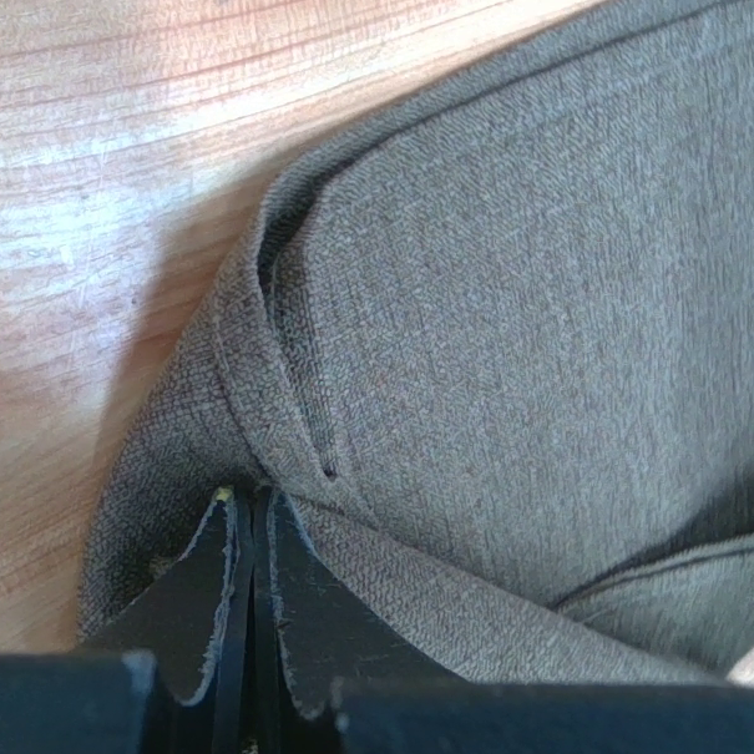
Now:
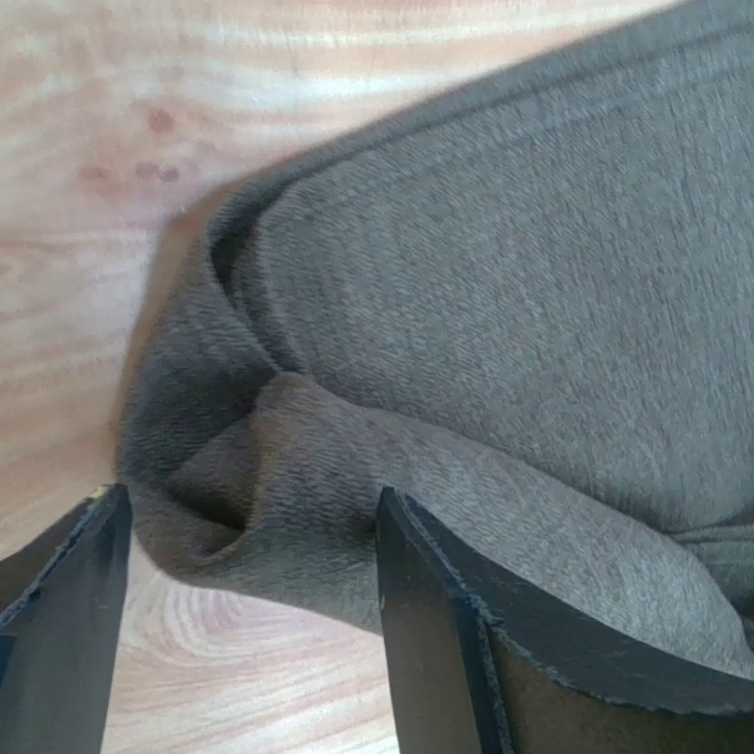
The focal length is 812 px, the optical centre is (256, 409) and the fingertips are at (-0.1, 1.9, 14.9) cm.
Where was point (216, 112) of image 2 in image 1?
out of view
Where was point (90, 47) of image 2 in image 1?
out of view
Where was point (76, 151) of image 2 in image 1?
out of view
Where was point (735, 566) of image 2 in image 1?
[688, 590]
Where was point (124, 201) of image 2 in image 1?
out of view
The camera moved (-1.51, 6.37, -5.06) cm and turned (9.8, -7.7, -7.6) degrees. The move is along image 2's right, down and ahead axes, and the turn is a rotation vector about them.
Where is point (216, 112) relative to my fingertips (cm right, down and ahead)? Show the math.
Same point in image 1: out of view, so can't triangulate
Estimated depth ≈ 17.9 cm
Right of the camera = (x - centre x) * depth / focal length = (216 - 256) * 17.9 / 812 = -0.9 cm
Down from the camera = (y - centre y) * depth / focal length = (112 - 409) * 17.9 / 812 = -6.5 cm
Offset = (right, down, depth) - fingertips = (-0.9, -6.5, 17.9) - (-0.1, 1.9, 14.9) = (-0.8, -8.4, 3.0) cm
If I closed now, would that point be between the fingertips? no
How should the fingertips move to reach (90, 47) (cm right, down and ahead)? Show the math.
Same point in image 1: out of view, so can't triangulate
Estimated depth ≈ 16.8 cm
Right of the camera = (x - centre x) * depth / focal length = (90 - 256) * 16.8 / 812 = -3.4 cm
Down from the camera = (y - centre y) * depth / focal length = (47 - 409) * 16.8 / 812 = -7.5 cm
Offset = (right, down, depth) - fingertips = (-3.4, -7.5, 16.8) - (-0.1, 1.9, 14.9) = (-3.3, -9.4, 1.9) cm
If I closed now, would that point be between the fingertips? no
